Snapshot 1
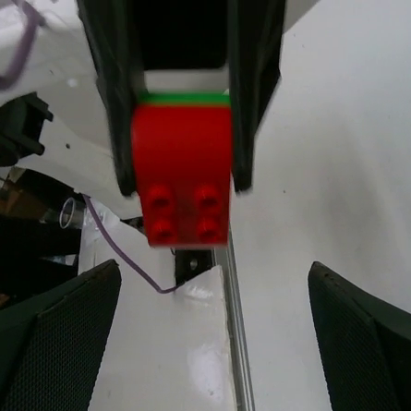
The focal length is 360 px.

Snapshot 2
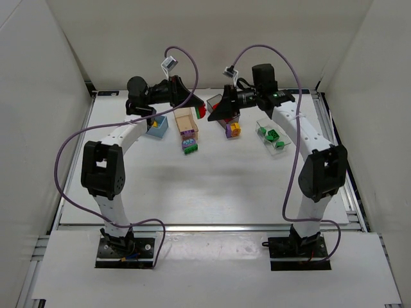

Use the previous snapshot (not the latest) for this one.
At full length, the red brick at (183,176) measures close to 5.4cm.
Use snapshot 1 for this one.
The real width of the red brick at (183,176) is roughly 3.0cm.
